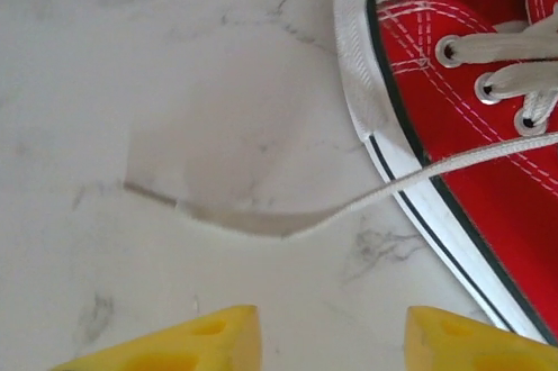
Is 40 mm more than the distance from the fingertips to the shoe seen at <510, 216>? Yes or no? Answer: no
